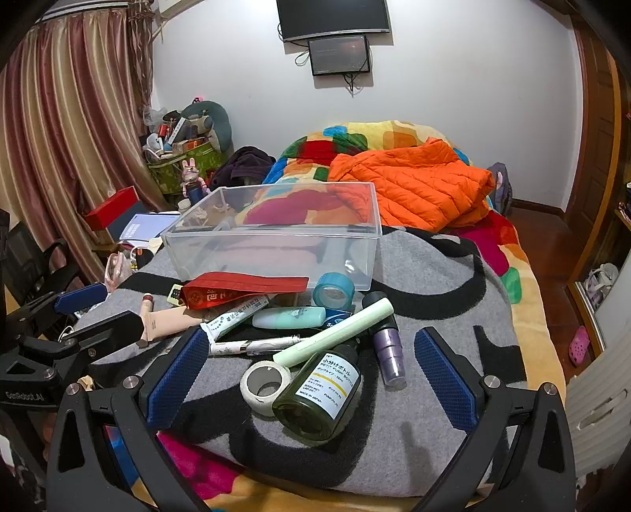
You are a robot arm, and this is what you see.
Report the depth value at the green bottle at column 320, row 398. Roughly is fine. -> roughly 121 mm
How far is pixel column 338, row 287 from where the picture was taken? Roughly is fine. -> roughly 224 mm
Is the camera closer to pixel column 424, row 102 than to pixel column 374, row 380? -> no
pixel column 188, row 144 vs pixel column 224, row 283, which is further away -> pixel column 188, row 144
Depth reading at pixel column 267, row 259? Roughly is fine. -> roughly 259 mm
How far is pixel column 147, row 118 from where the picture was taken? Roughly is fine. -> roughly 1518 mm
